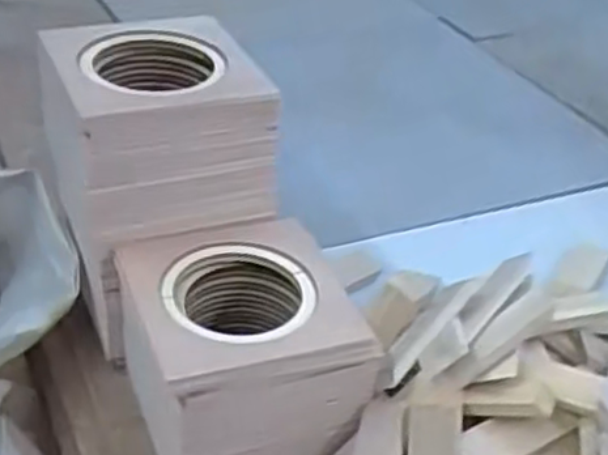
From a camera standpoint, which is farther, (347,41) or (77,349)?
(347,41)

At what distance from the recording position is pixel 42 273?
0.62m

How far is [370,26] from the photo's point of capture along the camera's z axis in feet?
3.85

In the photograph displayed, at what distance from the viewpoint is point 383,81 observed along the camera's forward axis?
1082 millimetres

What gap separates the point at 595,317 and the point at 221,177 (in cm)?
26.8

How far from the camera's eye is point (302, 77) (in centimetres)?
110.7

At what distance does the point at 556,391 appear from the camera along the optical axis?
0.52 m

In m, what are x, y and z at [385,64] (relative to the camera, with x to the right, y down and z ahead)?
(0.100, -0.202, 1.101)

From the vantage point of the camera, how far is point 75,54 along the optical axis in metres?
0.57

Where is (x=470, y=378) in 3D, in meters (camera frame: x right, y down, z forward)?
(0.101, 0.092, 0.534)

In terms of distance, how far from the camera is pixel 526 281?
58.0cm

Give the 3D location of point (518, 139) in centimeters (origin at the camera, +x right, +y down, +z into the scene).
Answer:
(23.5, -9.6, 97.9)

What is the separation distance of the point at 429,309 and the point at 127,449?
21.7 cm

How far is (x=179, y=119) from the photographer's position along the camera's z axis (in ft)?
1.69

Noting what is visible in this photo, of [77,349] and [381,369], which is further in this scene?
[77,349]

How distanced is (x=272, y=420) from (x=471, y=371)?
12.6 centimetres

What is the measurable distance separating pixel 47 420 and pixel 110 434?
7.1 centimetres

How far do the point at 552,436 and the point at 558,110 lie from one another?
554mm

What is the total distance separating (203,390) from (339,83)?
0.71m

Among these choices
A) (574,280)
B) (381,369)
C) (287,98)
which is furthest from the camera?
(287,98)

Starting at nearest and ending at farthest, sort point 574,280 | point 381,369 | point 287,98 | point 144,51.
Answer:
point 381,369 < point 144,51 < point 574,280 < point 287,98

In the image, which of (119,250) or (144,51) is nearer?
(119,250)

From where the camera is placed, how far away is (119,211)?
0.53 m
